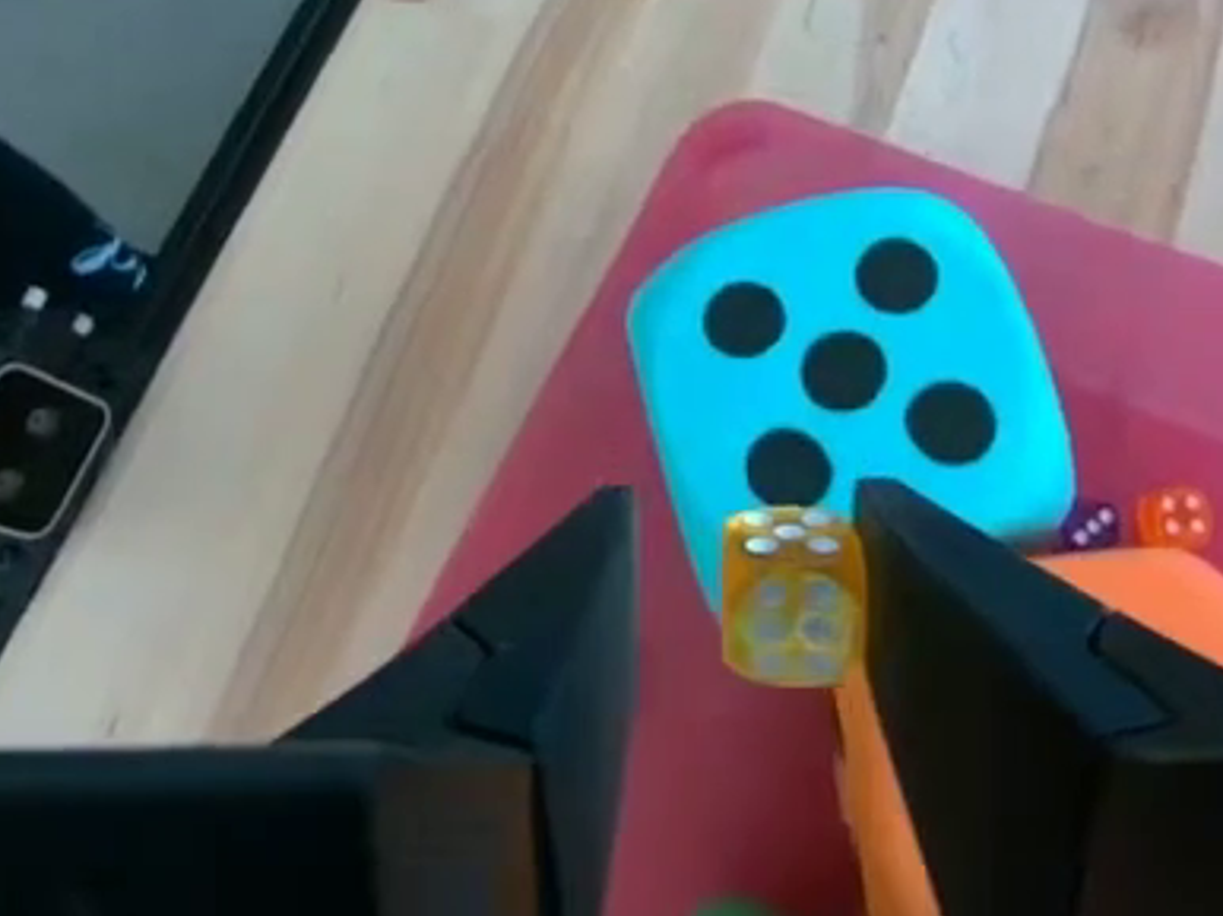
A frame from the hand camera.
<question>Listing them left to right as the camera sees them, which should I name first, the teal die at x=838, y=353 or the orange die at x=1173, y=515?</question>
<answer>the teal die</answer>
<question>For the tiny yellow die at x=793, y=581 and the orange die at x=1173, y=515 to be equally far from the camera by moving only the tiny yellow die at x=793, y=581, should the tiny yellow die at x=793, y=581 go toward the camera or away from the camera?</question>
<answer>away from the camera</answer>
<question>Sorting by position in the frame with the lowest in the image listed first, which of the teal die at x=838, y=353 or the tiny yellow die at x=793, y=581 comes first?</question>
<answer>the tiny yellow die</answer>
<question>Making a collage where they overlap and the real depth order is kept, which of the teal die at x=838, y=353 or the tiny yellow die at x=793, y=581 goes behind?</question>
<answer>the teal die</answer>
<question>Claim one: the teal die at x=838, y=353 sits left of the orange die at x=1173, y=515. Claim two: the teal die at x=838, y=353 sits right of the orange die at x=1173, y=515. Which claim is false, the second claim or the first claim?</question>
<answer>the second claim</answer>
